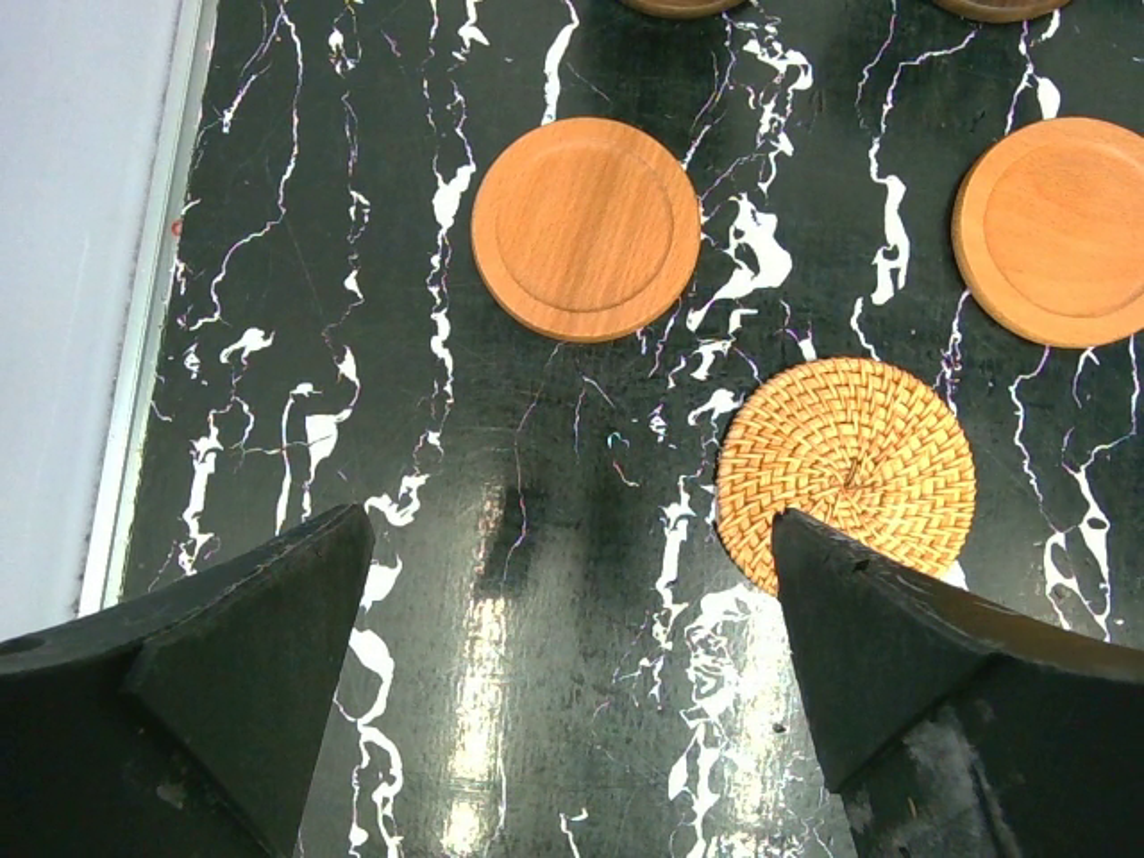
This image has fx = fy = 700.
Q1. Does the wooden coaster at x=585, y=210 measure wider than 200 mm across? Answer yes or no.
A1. no

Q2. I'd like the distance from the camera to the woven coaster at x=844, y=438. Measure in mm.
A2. 264 mm

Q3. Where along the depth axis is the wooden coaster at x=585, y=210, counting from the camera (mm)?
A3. 274 mm

